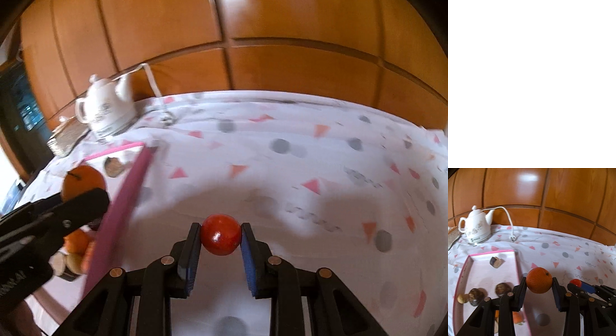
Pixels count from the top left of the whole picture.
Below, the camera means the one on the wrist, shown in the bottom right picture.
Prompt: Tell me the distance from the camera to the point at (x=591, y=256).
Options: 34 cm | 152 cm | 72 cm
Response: 34 cm

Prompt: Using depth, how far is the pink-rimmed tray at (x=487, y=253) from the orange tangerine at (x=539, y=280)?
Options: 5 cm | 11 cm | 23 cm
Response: 23 cm

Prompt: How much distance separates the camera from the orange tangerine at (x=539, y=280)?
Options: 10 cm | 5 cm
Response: 10 cm

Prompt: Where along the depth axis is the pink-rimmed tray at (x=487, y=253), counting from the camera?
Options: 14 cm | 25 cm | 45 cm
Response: 25 cm

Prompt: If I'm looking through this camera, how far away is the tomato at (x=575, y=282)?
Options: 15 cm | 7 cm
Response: 15 cm

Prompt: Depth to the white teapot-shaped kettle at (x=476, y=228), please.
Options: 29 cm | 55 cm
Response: 29 cm

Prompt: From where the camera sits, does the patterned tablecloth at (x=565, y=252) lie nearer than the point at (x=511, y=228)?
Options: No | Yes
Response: Yes

